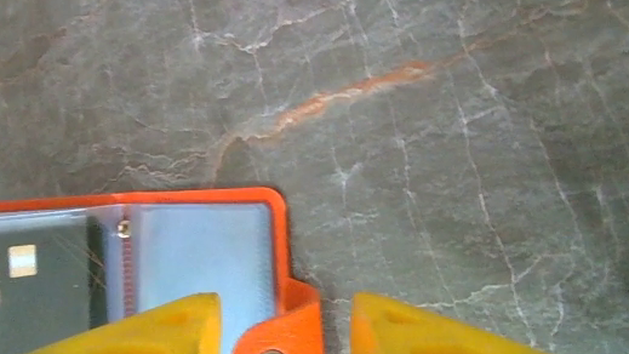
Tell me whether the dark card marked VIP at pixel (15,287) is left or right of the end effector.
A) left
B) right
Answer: A
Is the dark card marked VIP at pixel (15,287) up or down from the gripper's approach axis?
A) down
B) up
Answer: A
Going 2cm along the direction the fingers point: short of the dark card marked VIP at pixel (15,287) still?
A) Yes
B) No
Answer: A
